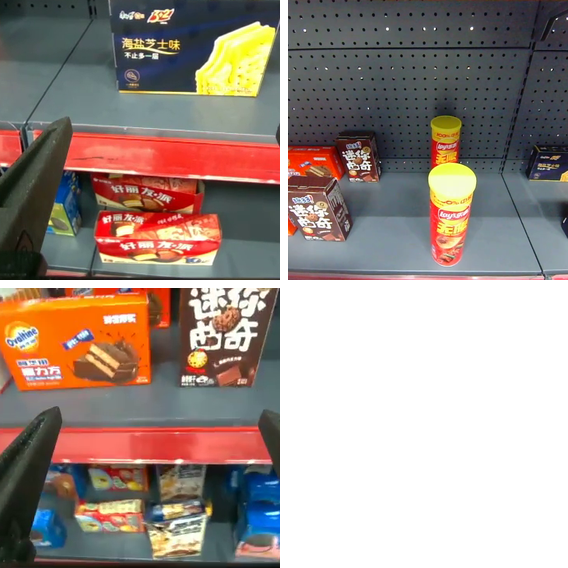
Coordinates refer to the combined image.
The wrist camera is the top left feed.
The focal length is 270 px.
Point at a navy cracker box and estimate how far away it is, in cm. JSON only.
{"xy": [195, 41], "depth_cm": 27.9}
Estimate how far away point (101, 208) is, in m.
0.658
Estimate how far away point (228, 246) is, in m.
0.596
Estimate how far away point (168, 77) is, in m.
0.307
